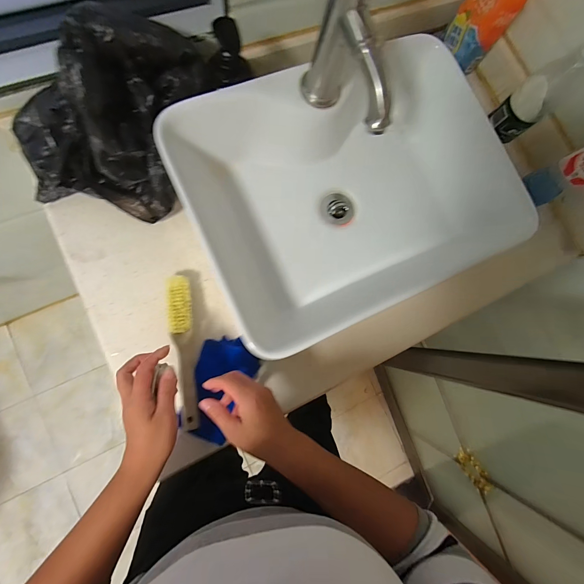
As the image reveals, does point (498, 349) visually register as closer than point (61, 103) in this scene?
No

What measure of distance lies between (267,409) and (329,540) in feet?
0.499

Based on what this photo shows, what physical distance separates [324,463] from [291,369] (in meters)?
0.159

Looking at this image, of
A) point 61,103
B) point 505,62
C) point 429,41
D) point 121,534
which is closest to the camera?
point 121,534

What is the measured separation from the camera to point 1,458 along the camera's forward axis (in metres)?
1.034

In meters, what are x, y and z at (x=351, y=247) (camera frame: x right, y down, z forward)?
(0.107, -0.078, 0.518)

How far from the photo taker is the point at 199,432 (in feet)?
1.463

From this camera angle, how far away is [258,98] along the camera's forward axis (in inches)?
16.29

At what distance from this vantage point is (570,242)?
1.996 ft

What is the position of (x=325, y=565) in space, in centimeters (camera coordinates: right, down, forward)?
(2.3, 19.1, 20.6)

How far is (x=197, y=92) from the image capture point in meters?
0.391

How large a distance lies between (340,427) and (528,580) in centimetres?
64.7

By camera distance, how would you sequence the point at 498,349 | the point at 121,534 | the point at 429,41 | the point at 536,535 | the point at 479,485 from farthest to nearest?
the point at 498,349
the point at 479,485
the point at 536,535
the point at 429,41
the point at 121,534

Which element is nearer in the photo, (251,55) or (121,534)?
(121,534)

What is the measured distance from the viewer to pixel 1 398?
105.9 centimetres

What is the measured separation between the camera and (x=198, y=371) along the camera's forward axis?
0.454 metres

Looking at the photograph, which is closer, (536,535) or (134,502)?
(134,502)

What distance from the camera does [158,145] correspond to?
37.4 cm

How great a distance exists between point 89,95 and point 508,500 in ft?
3.776

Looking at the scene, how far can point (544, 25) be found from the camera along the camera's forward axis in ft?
1.638

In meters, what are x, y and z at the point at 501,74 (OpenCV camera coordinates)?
(0.417, -0.433, 0.575)

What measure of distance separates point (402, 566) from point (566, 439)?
0.803 meters

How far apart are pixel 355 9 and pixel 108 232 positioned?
1.438ft
